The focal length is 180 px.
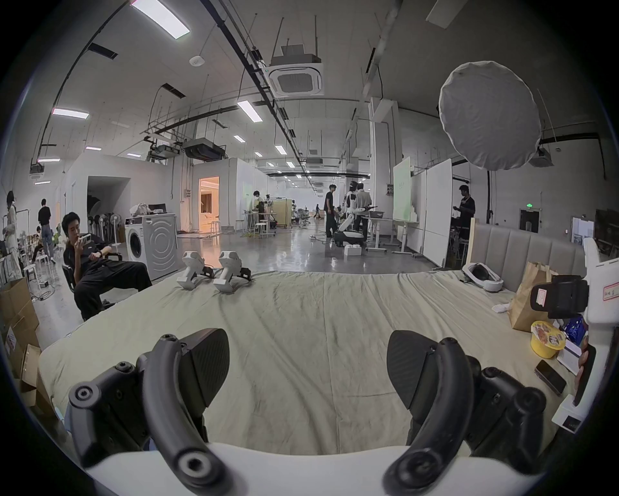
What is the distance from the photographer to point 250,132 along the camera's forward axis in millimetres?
6321

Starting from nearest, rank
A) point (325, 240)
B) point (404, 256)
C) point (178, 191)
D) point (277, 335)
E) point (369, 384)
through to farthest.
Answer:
1. point (369, 384)
2. point (277, 335)
3. point (404, 256)
4. point (325, 240)
5. point (178, 191)

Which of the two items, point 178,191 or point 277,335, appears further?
point 178,191

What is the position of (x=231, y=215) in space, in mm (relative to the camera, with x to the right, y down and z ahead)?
(-3058, -1307, 6691)

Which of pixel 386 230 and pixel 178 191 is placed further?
pixel 178 191

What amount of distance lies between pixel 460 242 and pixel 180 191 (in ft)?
29.186

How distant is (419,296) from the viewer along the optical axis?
71.8 centimetres

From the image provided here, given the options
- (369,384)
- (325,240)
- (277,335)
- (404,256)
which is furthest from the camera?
(325,240)

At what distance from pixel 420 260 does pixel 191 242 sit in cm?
595.2

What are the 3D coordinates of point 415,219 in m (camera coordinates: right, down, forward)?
(2.276, -0.634, 3.491)

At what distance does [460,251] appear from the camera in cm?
314.4

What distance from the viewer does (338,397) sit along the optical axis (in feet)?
0.933

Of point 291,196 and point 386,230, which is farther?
point 291,196

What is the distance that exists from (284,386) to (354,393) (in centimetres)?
14.5

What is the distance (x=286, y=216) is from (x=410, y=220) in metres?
4.590

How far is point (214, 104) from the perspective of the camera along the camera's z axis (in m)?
3.918

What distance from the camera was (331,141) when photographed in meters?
6.975

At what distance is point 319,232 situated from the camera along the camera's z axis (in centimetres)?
614.4

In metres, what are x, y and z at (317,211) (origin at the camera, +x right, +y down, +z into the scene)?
(0.311, -1.392, 6.809)

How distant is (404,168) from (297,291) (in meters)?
4.177

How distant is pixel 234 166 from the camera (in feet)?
20.933

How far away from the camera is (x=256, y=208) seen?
20.657 ft

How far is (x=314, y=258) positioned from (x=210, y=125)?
6548 mm
